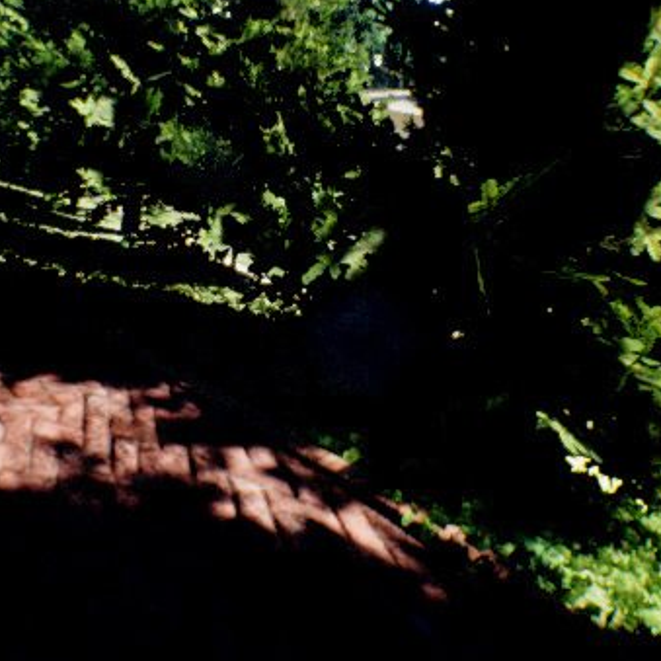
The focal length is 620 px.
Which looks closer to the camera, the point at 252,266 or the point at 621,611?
the point at 621,611

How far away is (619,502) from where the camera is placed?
500 cm

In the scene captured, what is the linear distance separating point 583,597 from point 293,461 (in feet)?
5.82

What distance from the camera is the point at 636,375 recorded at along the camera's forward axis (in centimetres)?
423

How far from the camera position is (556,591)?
3.66 m

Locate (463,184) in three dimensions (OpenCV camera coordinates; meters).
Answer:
(0.95, -1.09, 4.56)

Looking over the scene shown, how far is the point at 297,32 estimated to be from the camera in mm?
7767

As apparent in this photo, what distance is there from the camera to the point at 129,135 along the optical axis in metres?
12.2

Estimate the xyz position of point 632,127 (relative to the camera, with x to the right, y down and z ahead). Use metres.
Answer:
(2.19, -1.52, 4.64)

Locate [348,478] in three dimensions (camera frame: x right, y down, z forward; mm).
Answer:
(79, 890, 4105)

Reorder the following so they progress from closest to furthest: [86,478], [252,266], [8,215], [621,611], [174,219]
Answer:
[86,478] < [621,611] < [252,266] < [8,215] < [174,219]

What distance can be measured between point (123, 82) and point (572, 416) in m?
12.7

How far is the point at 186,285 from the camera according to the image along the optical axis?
8.79 meters

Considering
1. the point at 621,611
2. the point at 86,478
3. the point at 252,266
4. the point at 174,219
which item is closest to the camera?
the point at 86,478

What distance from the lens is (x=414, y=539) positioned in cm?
385

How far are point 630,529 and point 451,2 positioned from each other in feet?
12.7

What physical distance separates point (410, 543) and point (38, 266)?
488cm

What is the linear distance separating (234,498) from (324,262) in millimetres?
1583

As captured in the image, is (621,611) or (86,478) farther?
(621,611)

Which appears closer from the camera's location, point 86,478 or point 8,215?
point 86,478

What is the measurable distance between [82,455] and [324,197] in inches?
84.4

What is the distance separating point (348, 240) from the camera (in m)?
4.36

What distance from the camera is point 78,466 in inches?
141
